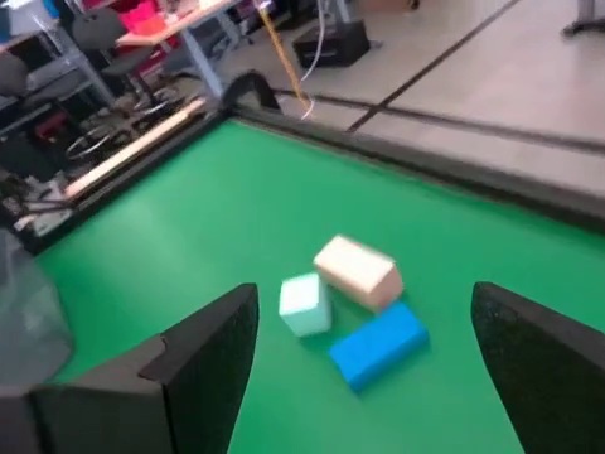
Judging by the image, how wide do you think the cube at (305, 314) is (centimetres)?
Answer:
3.5 centimetres
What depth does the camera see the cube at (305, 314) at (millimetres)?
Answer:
287 millimetres
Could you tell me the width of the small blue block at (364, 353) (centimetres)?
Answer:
2.9 centimetres
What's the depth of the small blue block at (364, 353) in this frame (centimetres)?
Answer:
25.8 centimetres
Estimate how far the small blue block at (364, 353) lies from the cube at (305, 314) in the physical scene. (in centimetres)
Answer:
5.2 centimetres
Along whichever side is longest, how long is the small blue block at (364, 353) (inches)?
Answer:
2.3 inches
